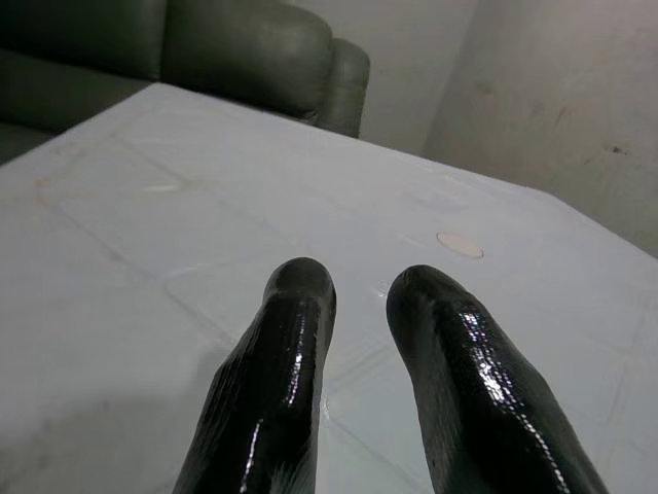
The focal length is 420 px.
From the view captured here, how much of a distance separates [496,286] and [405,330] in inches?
11.91

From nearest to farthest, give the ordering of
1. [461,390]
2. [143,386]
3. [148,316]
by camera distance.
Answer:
1. [461,390]
2. [143,386]
3. [148,316]

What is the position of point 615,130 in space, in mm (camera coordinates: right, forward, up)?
(597, 875, 243)

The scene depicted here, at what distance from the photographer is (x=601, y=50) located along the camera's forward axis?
92.5cm

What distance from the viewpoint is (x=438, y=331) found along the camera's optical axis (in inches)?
2.90

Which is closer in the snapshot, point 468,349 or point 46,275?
point 468,349

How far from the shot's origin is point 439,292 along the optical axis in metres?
0.083

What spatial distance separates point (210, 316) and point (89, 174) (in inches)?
7.55

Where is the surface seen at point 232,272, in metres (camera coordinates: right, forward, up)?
(-0.064, 0.262, -0.017)

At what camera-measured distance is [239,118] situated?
632 mm

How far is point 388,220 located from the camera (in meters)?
0.433

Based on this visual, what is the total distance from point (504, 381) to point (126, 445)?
138 mm

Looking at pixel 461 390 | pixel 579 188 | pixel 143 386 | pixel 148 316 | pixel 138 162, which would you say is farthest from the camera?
pixel 579 188

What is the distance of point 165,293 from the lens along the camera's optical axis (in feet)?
0.741

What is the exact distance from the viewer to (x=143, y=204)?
1.010 feet

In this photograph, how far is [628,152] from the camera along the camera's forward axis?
0.846 metres

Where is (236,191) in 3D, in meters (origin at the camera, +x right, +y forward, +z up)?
(-0.089, 0.379, 0.048)

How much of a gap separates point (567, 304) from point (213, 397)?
1.296 ft

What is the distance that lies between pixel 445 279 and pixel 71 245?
0.761ft

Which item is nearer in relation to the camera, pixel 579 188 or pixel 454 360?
pixel 454 360

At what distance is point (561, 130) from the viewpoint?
0.987m

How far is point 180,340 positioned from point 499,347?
6.65 inches
